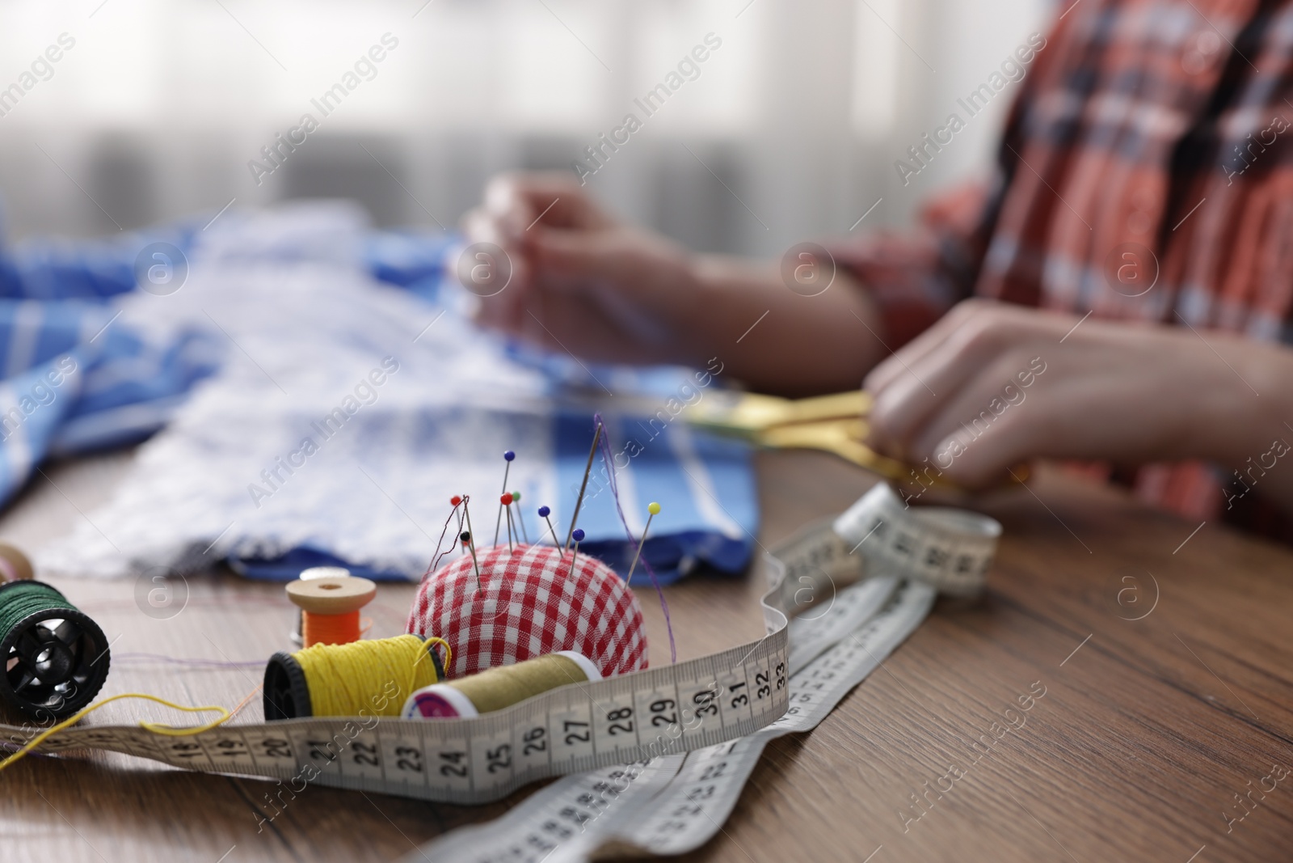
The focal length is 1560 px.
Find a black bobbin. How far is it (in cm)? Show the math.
Location: (296, 687)
Edges: (262, 692), (443, 662)
Span in pixels = √((443 - 262)² + (692 - 662)²) = 183 px
Real span ≈ 4.3 cm
Depth = focal length · real span / span in pixels = 1560 · 4.3 / 183 = 36.7 cm
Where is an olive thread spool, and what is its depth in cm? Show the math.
Location: (499, 687)
Edges: (401, 713), (592, 664)
Span in pixels = √((592 - 401)² + (713 - 664)²) = 197 px
Real span ≈ 4.5 cm
Depth = focal length · real span / span in pixels = 1560 · 4.5 / 197 = 35.6 cm
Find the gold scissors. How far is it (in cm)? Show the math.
Location: (806, 426)
Edges: (695, 405), (1025, 478)
Span in pixels = √((1025 - 695)² + (478 - 405)²) = 338 px
Real span ≈ 14.6 cm
Depth = focal length · real span / span in pixels = 1560 · 14.6 / 338 = 67.4 cm
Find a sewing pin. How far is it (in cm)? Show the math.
Location: (583, 485)
Edges: (564, 554), (600, 423)
Span in pixels = √((600 - 564)² + (554 - 423)²) = 136 px
Real span ≈ 3.4 cm
Depth = focal length · real span / span in pixels = 1560 · 3.4 / 136 = 39.0 cm
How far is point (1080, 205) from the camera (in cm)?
79.2
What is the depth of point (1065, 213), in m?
0.804
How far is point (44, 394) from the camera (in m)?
0.602
